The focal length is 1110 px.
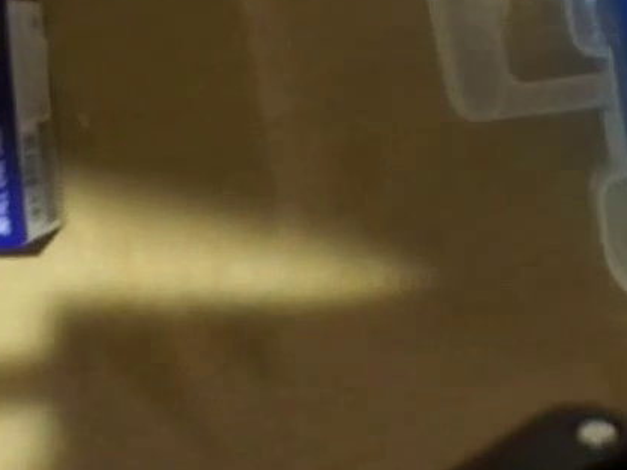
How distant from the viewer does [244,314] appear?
37.1 centimetres

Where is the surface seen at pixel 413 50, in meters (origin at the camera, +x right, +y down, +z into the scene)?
(0.031, -0.058, 0.349)

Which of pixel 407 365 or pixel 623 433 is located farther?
pixel 407 365

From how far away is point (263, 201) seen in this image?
363 mm

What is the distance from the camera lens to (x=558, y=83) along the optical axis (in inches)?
11.80

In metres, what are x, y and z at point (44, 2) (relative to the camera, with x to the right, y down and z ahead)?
(-0.077, -0.069, 0.357)

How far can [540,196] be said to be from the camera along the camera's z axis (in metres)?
0.35

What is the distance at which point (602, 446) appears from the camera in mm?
114

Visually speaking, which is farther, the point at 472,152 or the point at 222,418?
the point at 222,418

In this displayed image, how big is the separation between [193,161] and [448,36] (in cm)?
9.5

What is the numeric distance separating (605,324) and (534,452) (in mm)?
258

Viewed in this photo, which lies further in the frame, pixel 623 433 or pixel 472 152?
pixel 472 152

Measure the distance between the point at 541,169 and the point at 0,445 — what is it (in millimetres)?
194

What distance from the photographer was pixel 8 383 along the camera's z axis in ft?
1.25

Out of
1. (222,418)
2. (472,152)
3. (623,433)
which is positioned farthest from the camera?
(222,418)

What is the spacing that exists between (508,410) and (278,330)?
8.1 cm

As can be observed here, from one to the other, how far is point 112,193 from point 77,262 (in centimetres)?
2.5

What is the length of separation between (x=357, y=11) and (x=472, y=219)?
7.5 centimetres

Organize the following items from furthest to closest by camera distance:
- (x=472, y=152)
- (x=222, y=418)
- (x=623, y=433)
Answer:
(x=222, y=418), (x=472, y=152), (x=623, y=433)

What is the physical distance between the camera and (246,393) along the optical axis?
376 millimetres

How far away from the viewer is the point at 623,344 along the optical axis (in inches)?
14.27

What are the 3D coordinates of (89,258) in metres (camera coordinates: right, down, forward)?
(-0.067, 0.007, 0.371)

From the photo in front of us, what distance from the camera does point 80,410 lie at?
38.1cm
